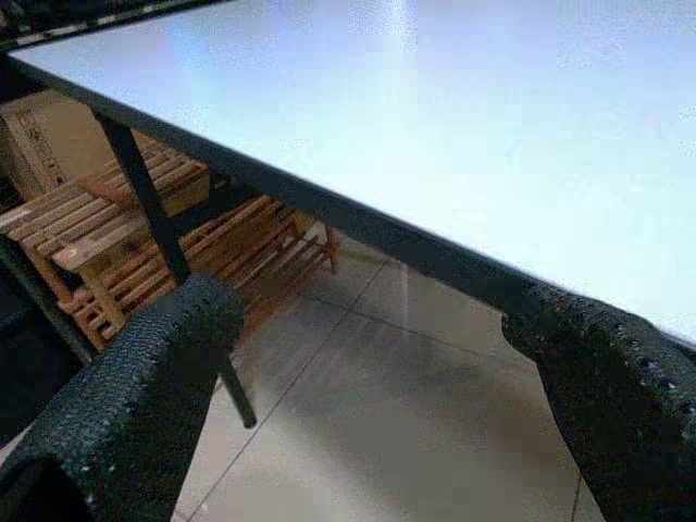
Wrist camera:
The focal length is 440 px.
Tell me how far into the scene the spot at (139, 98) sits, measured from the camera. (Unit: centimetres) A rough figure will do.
Around 32 centimetres
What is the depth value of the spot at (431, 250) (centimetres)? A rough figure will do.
Around 16 centimetres
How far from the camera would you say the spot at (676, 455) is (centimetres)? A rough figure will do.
Around 6 centimetres
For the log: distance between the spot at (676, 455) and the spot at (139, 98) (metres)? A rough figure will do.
Around 0.36 metres
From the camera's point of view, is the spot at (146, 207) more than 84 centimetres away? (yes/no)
No
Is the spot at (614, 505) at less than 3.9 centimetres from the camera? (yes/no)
No
